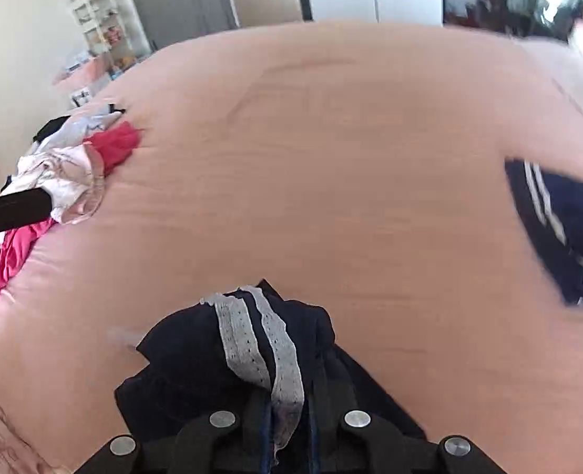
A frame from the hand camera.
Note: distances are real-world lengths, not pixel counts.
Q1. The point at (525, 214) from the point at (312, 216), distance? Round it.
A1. About 25 centimeters, straight-line.

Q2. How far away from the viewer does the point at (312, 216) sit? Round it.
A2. 35 centimeters.

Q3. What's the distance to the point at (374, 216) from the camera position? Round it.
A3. Maybe 34 centimeters.

